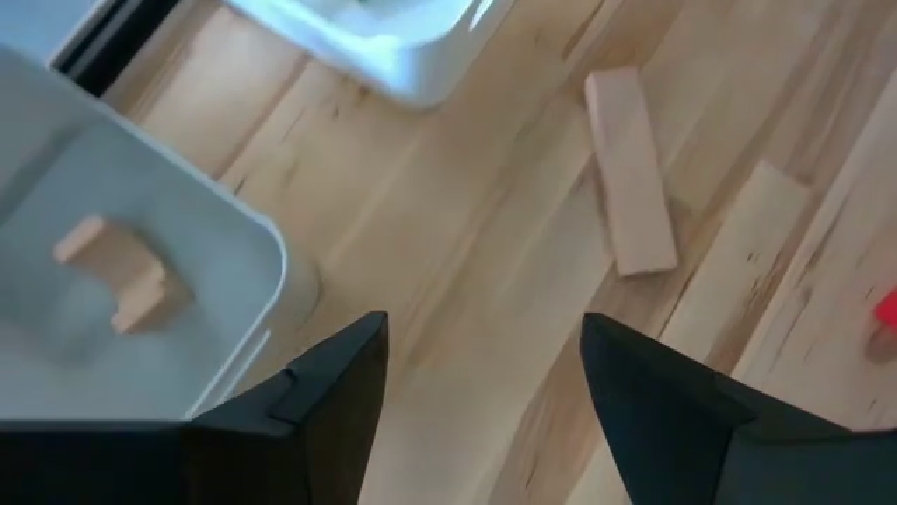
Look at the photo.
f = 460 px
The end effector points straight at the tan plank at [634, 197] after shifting 9.2 centimetres right and 0.0 centimetres up.
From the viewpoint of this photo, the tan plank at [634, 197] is 25.4 centimetres away.
